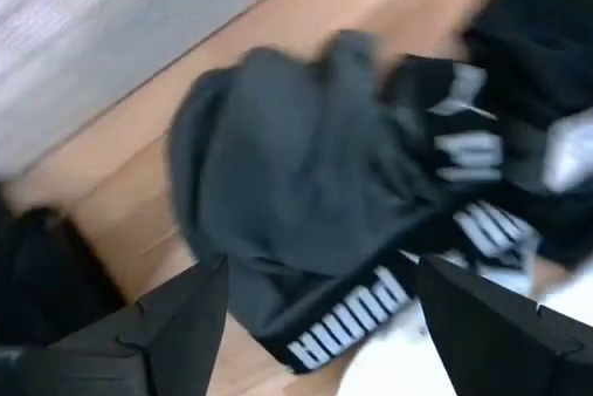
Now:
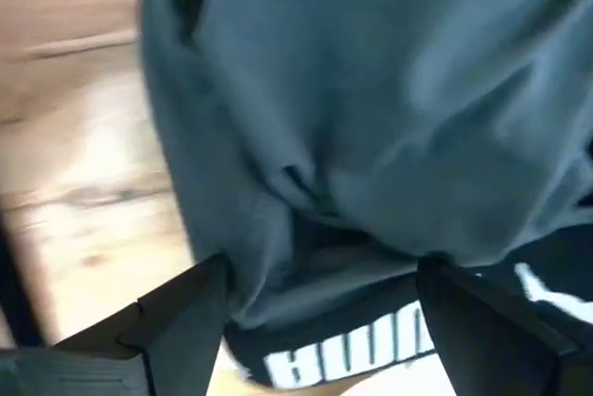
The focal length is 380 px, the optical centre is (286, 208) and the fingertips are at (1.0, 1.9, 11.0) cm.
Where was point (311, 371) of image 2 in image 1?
[319, 351]
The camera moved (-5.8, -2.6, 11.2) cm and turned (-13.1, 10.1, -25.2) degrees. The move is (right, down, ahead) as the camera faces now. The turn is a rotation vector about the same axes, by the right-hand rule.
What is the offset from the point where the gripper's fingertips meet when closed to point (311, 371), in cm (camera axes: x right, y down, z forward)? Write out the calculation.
In image 1: (319, 351)
Lens distortion: small
With the camera's turn undone = (319, 351) rotated by (13.1, -10.1, 25.2) degrees = (211, 248)
Shift in y = 248 − 371 = -123 px
Pixels from centre = 248 − 208 = 40 px
Depth = (focal length × move down − pixels from centre × move ahead) / shift = (380 × (-2.6) − 40 × 11.2) / (-123) = (-988 − 448) / (-123) = -1436 / (-123) = 11.7 cm
Right of the camera = (x − centre x) × depth / focal length = (311 − 286) × 11.7 / 380 = 0.8 cm
Down from the camera = (y − centre y) × depth / focal length = (371 − 208) × 11.7 / 380 = 5.0 cm
Offset = (right, down, depth) − fingertips = (0.8, 5.0, 11.7) − (1.0, 1.9, 11.0) = (-0.2, 3.1, 0.7) cm
Between the fingers? no
